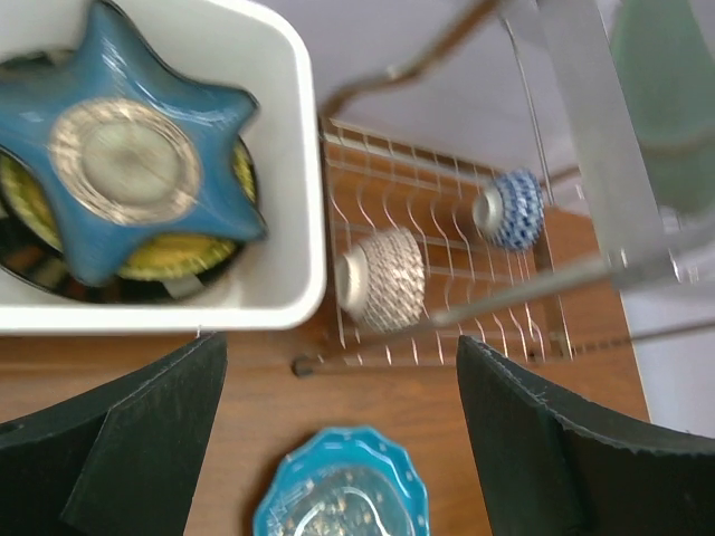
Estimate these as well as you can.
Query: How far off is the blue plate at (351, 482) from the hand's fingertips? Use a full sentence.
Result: From the end effector fingertips to the blue plate at (351, 482) it is 35.9cm.
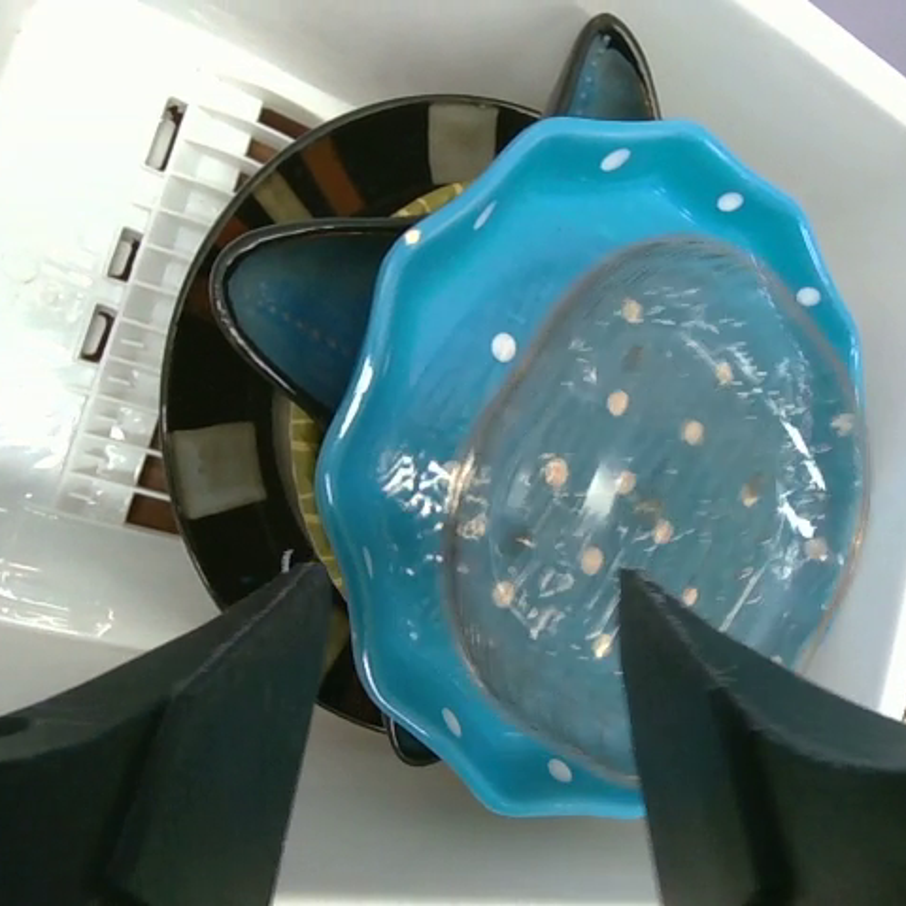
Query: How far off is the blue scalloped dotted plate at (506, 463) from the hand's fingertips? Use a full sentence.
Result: From the end effector fingertips to the blue scalloped dotted plate it is 5.5cm.
